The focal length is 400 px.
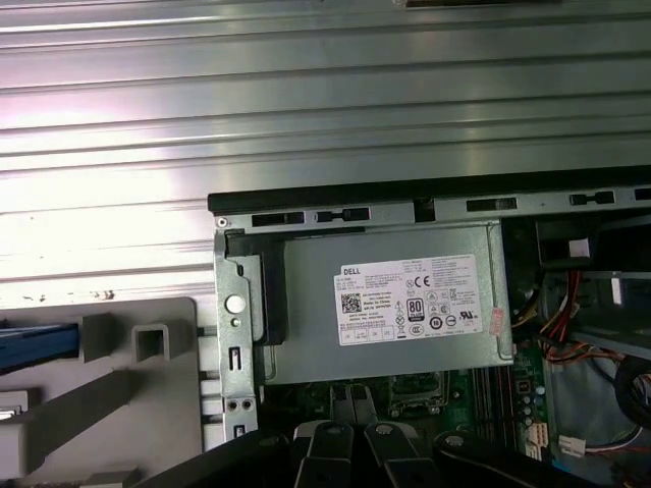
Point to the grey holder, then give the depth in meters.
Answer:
[154,417], 0.356 meters

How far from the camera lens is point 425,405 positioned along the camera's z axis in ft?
1.129

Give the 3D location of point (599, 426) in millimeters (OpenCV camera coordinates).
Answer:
(251, 167, 363)

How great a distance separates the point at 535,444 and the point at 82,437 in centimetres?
39.7

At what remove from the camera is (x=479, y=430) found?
34.5cm

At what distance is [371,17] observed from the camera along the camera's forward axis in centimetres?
39.3

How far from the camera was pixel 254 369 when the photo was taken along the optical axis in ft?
0.651

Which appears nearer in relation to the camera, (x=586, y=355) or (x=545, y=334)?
(x=545, y=334)

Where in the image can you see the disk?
[36,340]

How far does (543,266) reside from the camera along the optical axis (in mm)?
219

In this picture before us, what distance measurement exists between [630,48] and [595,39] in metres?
0.035

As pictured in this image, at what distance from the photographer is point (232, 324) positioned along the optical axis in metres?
0.199

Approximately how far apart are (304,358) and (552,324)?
0.728ft

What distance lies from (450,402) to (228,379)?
0.754 ft

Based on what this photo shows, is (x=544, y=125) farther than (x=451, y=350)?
Yes

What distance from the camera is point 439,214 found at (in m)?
0.209

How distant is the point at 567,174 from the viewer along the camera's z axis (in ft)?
0.693

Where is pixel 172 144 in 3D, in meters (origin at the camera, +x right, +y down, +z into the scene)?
(-0.145, -0.094, 0.381)

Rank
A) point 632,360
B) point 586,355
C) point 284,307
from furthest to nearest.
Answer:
point 586,355 → point 632,360 → point 284,307
